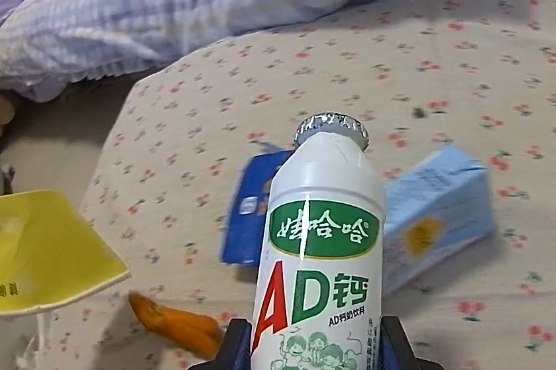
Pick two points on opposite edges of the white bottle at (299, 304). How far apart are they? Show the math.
Actual size ~ 3.4 cm
Endpoints: (255, 301), (380, 312)
Size in the image = sqrt((380 - 255)**2 + (312 - 301)**2) = 125 px
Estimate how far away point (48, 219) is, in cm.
20.9
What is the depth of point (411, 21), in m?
0.345
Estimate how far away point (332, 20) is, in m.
0.389
